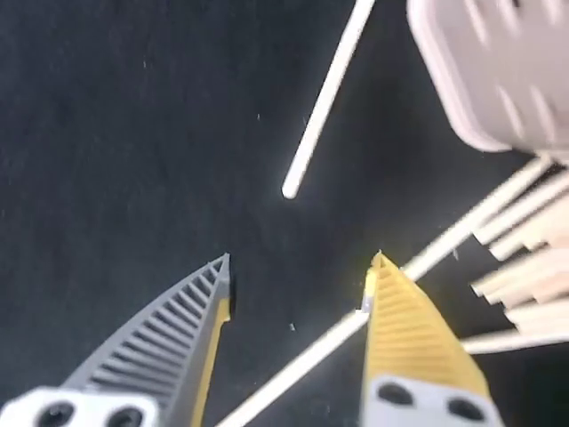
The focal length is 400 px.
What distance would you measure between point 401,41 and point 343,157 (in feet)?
0.152

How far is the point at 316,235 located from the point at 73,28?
0.126 metres

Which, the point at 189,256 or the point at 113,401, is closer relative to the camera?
the point at 113,401

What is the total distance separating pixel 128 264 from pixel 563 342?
0.622 ft

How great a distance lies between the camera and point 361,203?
0.163 meters

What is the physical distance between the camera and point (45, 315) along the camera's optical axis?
0.626ft

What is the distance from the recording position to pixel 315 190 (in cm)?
16.4

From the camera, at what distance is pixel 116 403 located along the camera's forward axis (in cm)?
7.1

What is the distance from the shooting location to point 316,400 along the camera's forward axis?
0.621 ft

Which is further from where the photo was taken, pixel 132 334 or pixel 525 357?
pixel 525 357

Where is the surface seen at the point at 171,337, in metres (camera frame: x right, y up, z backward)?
(-0.024, -0.030, -0.094)

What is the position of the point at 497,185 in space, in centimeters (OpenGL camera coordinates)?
(8.6, 0.9, -15.7)

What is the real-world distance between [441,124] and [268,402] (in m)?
0.145

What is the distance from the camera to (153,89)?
160mm

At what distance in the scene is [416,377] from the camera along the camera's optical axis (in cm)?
8.3

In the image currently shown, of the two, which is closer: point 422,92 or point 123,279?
point 422,92

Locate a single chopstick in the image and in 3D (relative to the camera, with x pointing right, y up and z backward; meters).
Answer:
(293, 368), at (0.009, -0.074, -0.186)

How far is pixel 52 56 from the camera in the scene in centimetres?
16.1
